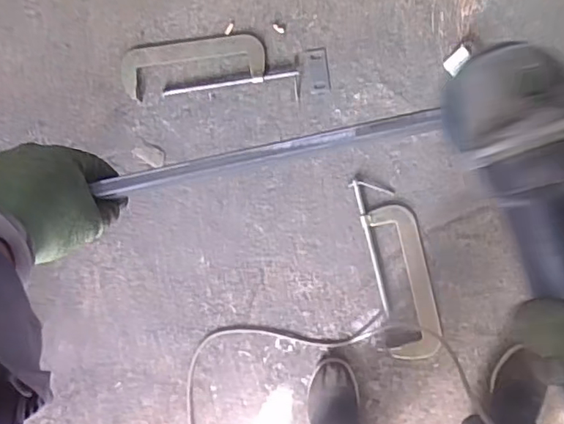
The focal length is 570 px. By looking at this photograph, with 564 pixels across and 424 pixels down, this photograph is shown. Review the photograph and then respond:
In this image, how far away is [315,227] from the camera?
4.126 ft

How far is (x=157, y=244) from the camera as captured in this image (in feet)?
4.280

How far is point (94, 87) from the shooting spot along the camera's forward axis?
137.2cm

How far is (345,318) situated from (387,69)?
21.89 inches

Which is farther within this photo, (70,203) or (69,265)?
(69,265)

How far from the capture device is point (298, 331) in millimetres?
1249

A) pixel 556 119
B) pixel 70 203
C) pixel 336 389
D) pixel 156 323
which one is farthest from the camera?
pixel 156 323

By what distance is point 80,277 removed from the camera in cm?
132.1

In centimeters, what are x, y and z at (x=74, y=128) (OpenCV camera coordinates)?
(-49.7, -19.9, 136.9)

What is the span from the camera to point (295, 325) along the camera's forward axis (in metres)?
1.250

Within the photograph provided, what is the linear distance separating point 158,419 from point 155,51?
84.1 centimetres

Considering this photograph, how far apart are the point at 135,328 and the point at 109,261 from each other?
0.544ft

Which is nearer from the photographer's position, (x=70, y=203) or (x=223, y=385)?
(x=70, y=203)

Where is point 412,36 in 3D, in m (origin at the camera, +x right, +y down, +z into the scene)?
(0.290, -0.389, 1.268)

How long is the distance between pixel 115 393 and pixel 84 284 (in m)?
0.260

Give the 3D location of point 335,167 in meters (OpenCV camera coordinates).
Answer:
(0.118, -0.097, 1.256)

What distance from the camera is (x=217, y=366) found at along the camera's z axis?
1.270 m

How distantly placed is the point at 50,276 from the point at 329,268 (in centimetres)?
64.1

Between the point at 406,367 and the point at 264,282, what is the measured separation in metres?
0.356

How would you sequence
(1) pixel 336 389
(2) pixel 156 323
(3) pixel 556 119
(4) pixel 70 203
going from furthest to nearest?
(2) pixel 156 323 > (1) pixel 336 389 > (4) pixel 70 203 > (3) pixel 556 119

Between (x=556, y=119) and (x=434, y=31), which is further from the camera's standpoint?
(x=434, y=31)

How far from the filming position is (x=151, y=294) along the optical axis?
1303 millimetres

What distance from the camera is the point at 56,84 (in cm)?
139.2
